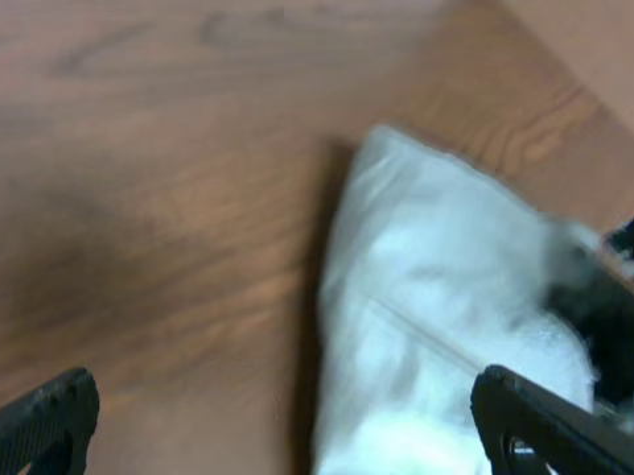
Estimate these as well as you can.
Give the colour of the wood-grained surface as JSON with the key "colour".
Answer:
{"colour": "brown"}
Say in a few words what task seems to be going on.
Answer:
Handling or folding a cloth, it seems
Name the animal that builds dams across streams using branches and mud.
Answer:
The beaver
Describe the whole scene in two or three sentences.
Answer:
A pale, soft-looking item, probably cloth, lies on a brown surface with a wood grain. Black gripper fingers show at the bottom edge, and another dark object touches the item at the right. The picture is rather blurry.
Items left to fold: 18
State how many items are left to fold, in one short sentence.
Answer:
There are 18 items left to fold.
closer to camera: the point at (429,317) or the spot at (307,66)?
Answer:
point at (429,317)
